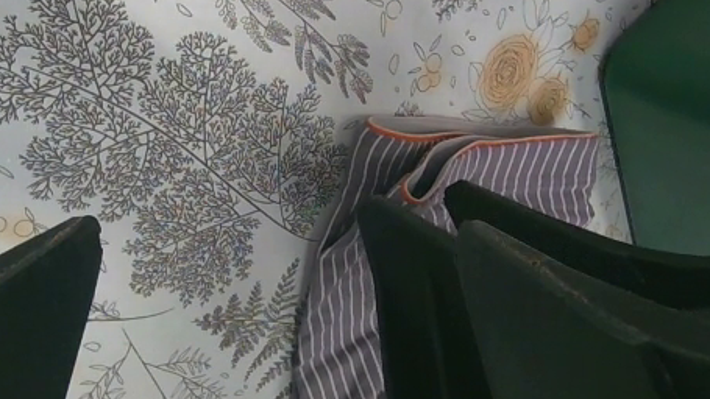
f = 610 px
Would a straight-line move of 10 cm from the gripper's fingertips be too short to reach the green bin at (701, 92)? True or false? Answer: true
Down or up: in the picture, where is the striped underwear at (358, 388) compared with the green bin at (701, 92)? Answer: down
which direction does the striped underwear at (358, 388) need to be dragged to reach the green bin at (701, 92), right or left? Answer: right
